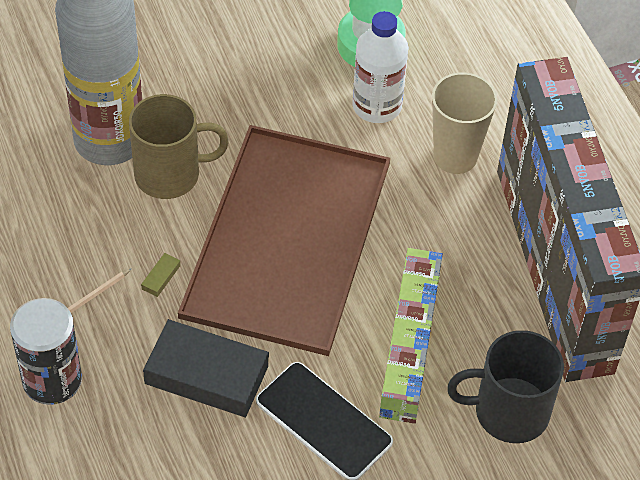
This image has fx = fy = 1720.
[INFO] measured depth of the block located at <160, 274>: 1.98 m
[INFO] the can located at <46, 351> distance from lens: 1.80 m
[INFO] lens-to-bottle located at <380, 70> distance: 2.05 m
